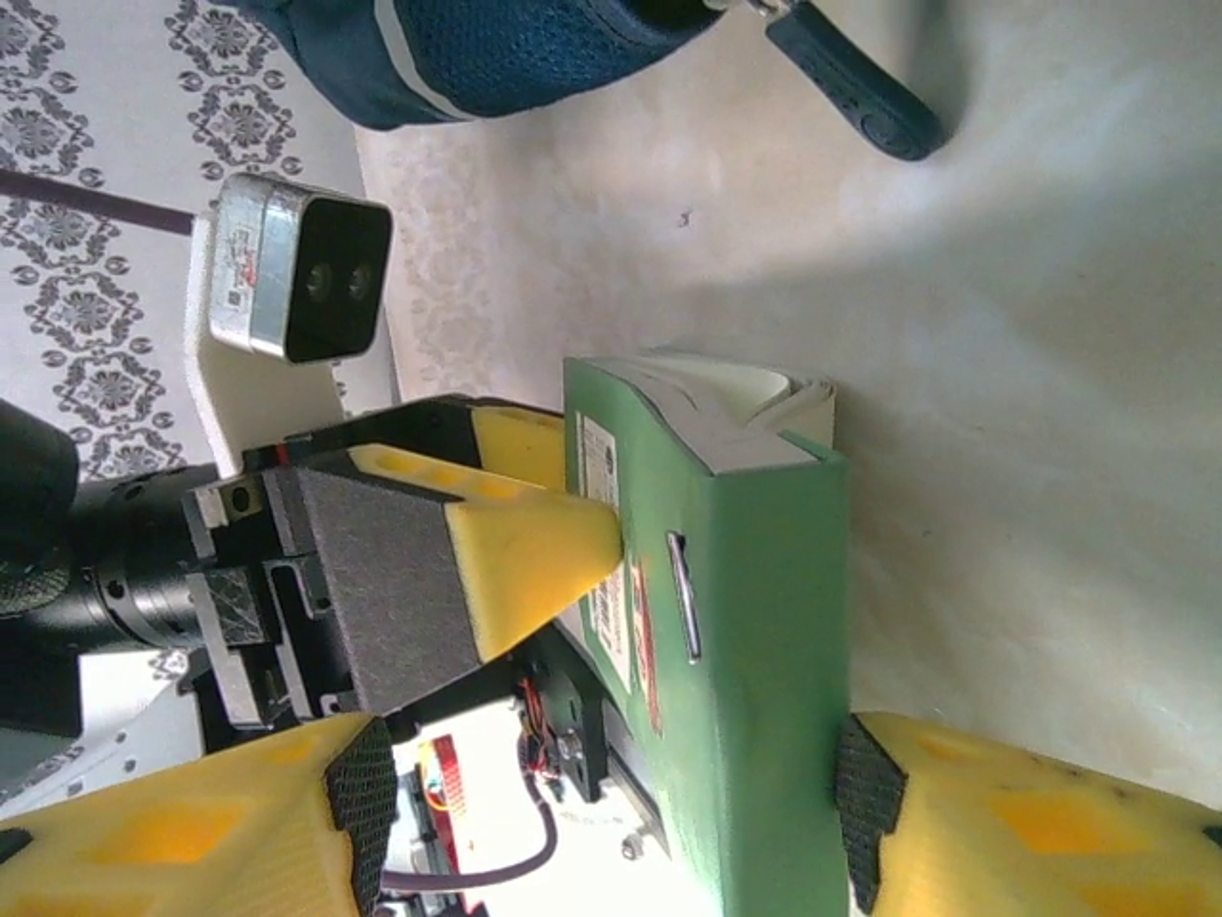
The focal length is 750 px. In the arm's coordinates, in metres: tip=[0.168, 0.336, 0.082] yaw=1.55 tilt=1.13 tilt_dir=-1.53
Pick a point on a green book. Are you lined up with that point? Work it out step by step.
Green book: pixel (715, 639)
Where the gripper would land if lowered vertically: (706, 715)
Error right in the image: about 0.001 m
Error up in the image: about 0.014 m
Image right, in the arm's axes = (cos(yaw), sin(yaw)) = (cos(1.55), sin(1.55)) = (0.021, 1.000)
Image up, in the arm's axes = (-sin(yaw), cos(yaw)) = (-1.000, 0.021)
Move = error right * image right + error up * image up = 0.001 * (0.021, 1.000) + 0.014 * (-1.000, 0.021) = (-0.014, 0.001) m
Target = tip + move = (0.168, 0.336) + (-0.014, 0.001) = (0.154, 0.337) m
Length of the move = sqrt((-0.014)^2 + 0.001^2) = 0.014 m
Lined up (within 0.02 m)? 0.014 < 0.02, so yes
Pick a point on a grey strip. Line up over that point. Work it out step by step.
Grey strip: pixel (413, 81)
Where the gripper would land if lowered vertically: (706, 715)
Error right in the image: about -0.141 m
Error up in the image: about 0.070 m
Image right, in the arm's axes = (cos(yaw), sin(yaw)) = (cos(1.55), sin(1.55)) = (0.021, 1.000)
Image up, in the arm's axes = (-sin(yaw), cos(yaw)) = (-1.000, 0.021)
Move = error right * image right + error up * image up = -0.141 * (0.021, 1.000) + 0.070 * (-1.000, 0.021) = (-0.073, -0.140) m
Target = tip + move = (0.168, 0.336) + (-0.073, -0.140) = (0.095, 0.196) m
Length of the move = sqrt((-0.073)^2 + (-0.140)^2) = 0.158 m
Lined up before moving (within 0.02 m)? 0.158 >= 0.02, so no
